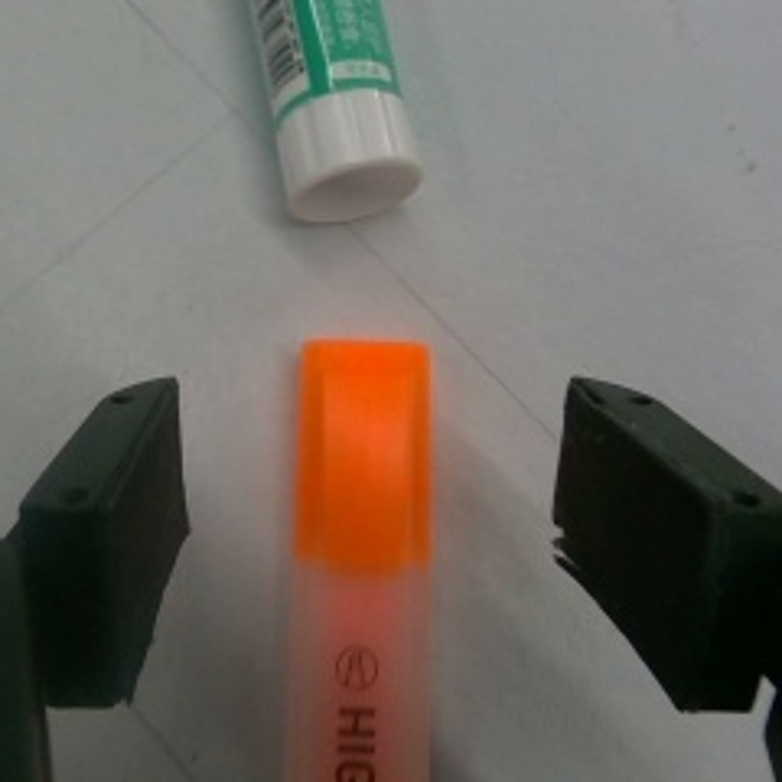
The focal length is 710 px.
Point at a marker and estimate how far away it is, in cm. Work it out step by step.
Pixel: (360, 562)
Opposite edges: (294, 562), (428, 562)
Apparent size = 428 − 294 = 134 px
Real size ≈ 2.3 cm
Distance = focal length × real size ÷ apparent size = 710 × 2.3 ÷ 134 = 12.2 cm
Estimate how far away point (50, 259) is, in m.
0.147
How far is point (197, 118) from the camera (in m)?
0.151
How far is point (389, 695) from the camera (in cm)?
12.1
